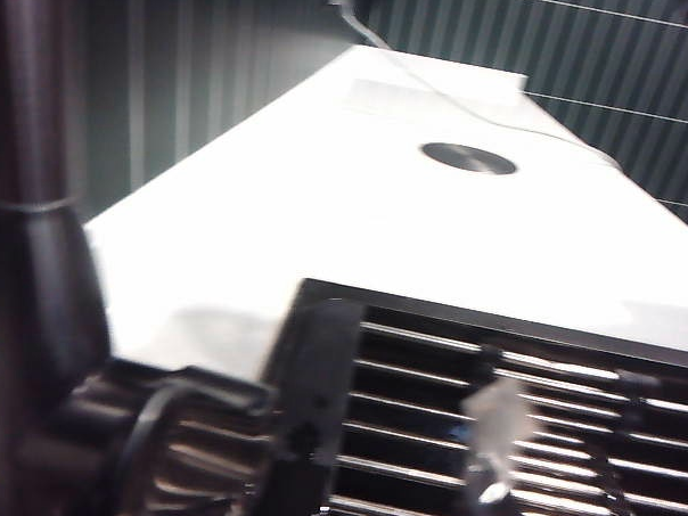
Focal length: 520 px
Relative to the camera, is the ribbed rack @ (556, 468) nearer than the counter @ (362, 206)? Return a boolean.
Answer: True
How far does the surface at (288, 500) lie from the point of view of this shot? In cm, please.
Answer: 22.6 cm.
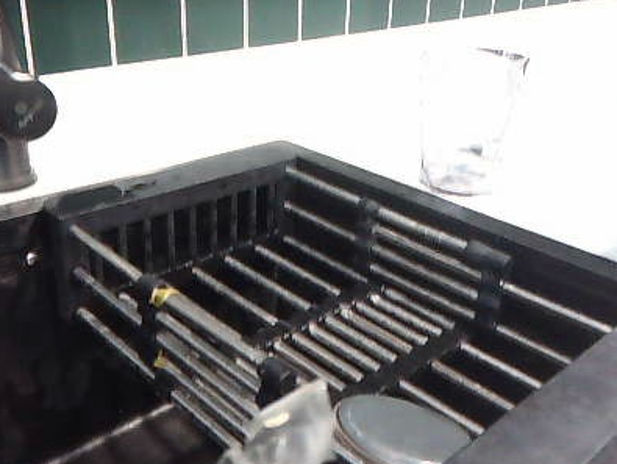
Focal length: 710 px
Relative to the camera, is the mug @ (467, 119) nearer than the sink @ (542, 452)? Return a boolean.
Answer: False
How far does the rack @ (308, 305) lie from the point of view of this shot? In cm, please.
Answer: 51.7 cm.
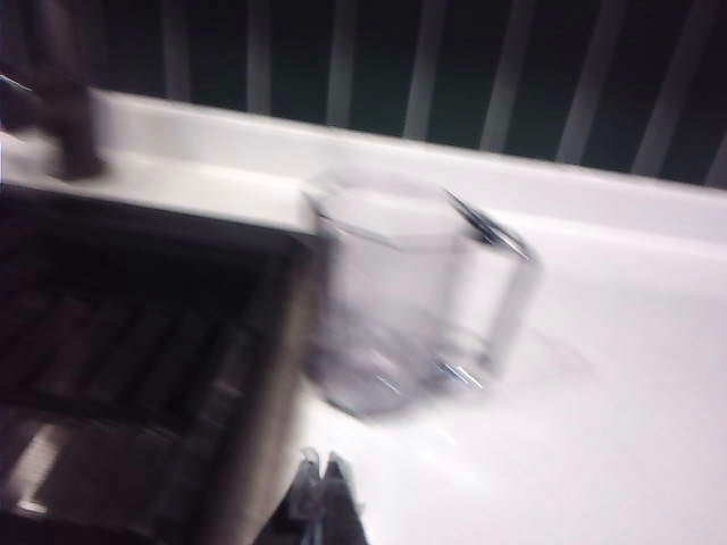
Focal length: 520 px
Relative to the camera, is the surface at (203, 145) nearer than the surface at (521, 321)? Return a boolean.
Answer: False
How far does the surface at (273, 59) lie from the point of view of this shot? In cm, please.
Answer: 48.6 cm.
